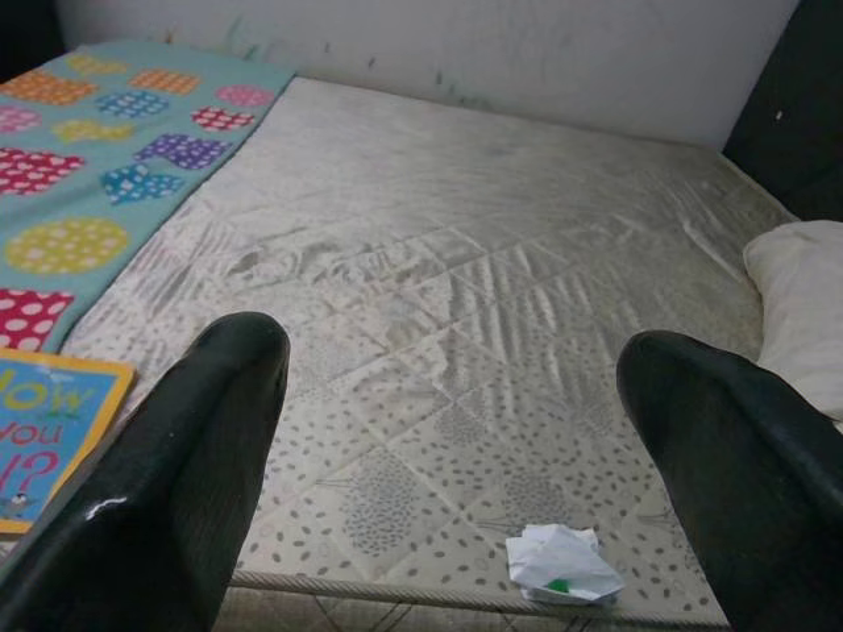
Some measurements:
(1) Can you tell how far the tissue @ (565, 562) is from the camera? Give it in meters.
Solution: 0.434
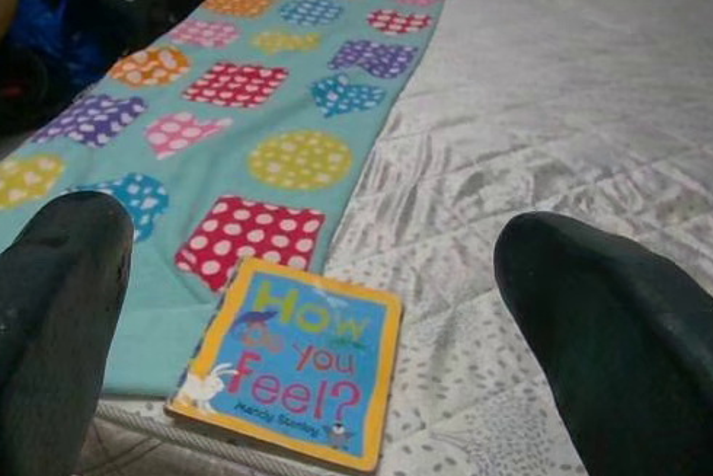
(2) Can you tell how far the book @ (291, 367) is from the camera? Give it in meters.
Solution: 0.526
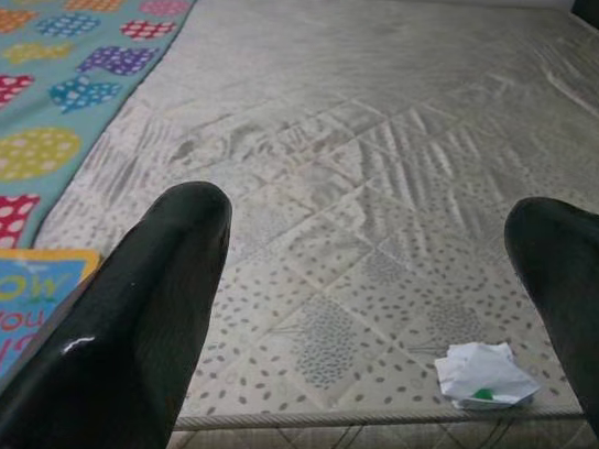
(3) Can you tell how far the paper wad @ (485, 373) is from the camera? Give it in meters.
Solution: 0.435
